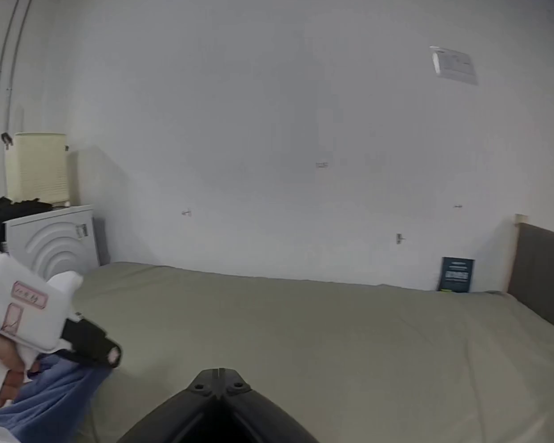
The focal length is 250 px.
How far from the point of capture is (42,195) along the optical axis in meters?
1.021

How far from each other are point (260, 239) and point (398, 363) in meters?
0.783

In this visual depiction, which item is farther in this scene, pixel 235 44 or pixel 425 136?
pixel 235 44

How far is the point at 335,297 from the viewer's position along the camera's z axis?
842 millimetres

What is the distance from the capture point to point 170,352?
472 millimetres

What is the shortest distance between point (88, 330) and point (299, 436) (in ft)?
0.945

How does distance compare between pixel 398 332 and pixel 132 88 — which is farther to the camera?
pixel 132 88

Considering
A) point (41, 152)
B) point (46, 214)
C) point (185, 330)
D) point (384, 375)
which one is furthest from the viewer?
point (41, 152)

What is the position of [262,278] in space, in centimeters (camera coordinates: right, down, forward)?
(-5.6, 23.2, 101.4)

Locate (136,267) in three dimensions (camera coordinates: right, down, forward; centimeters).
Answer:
(-68.9, 21.7, 109.5)

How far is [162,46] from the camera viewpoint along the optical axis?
1113mm

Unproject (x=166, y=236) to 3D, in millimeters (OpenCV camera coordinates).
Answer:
(-577, 68, 1231)

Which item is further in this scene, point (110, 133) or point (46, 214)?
point (110, 133)

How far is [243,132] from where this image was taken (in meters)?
1.093

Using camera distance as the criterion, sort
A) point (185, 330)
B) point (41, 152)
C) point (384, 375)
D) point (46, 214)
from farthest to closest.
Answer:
point (41, 152)
point (46, 214)
point (185, 330)
point (384, 375)

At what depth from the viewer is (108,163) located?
127.5 centimetres

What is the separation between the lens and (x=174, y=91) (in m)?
1.134

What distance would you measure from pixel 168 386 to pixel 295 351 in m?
0.289

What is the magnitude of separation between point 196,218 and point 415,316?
1011mm

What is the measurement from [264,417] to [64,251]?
1.414 meters

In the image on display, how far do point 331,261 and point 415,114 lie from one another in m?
0.735

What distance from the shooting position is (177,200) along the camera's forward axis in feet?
3.929

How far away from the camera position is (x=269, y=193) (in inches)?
43.29
